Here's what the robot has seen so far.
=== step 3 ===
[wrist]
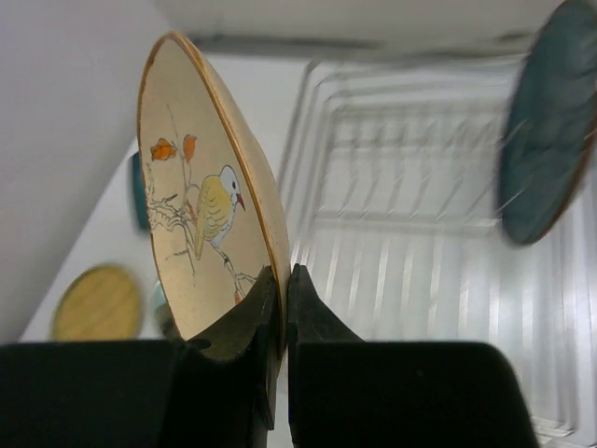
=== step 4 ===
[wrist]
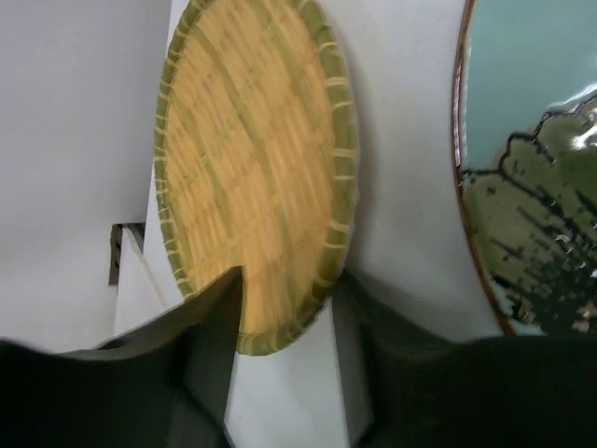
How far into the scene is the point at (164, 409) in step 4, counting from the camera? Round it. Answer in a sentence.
The point at (164, 409) in step 4 has a depth from the camera of 6 centimeters.
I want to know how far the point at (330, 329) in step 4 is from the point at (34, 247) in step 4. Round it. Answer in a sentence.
A string stretched from the point at (330, 329) in step 4 to the point at (34, 247) in step 4 would measure 33 centimeters.
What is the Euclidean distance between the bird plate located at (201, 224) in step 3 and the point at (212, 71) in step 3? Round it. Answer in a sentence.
Between the bird plate located at (201, 224) in step 3 and the point at (212, 71) in step 3, the distance is 10 centimeters.
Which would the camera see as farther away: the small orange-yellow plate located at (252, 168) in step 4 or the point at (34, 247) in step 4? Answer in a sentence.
Seen from the camera, of the small orange-yellow plate located at (252, 168) in step 4 and the point at (34, 247) in step 4 the further one is the point at (34, 247) in step 4.
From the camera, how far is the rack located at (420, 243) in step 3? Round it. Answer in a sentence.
The rack located at (420, 243) in step 3 sits 45 centimeters from the camera.
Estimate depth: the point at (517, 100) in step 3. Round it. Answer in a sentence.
Looking through the camera, the point at (517, 100) in step 3 is about 38 centimeters away.
